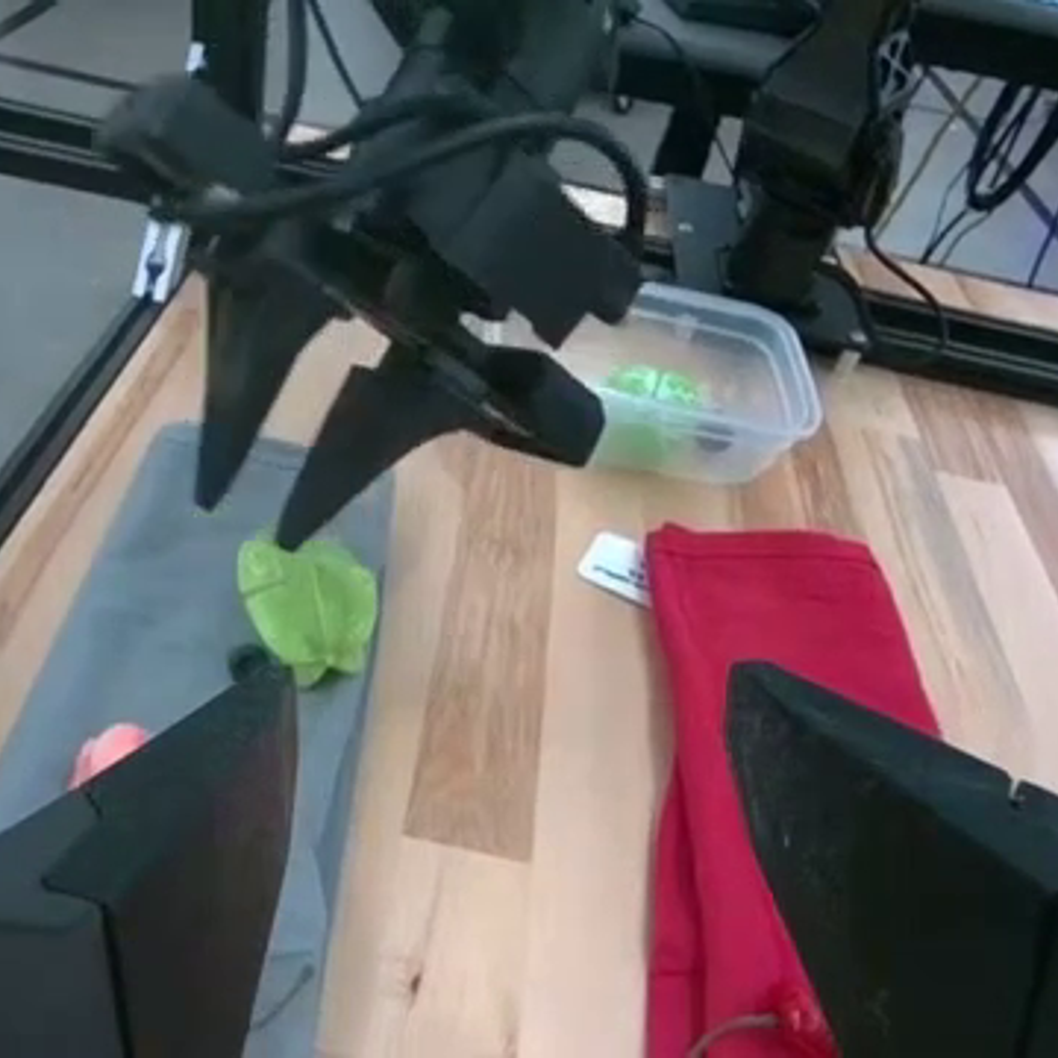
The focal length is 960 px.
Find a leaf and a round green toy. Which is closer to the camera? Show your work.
Leaf: at (312, 598), depth ≈ 35.5 cm
Round green toy: at (639, 445), depth ≈ 48.6 cm
Compare the depths: 35.5 < 48.6
Closer: leaf
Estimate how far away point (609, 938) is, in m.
0.32
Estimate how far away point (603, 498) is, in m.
0.48
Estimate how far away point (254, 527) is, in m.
0.41
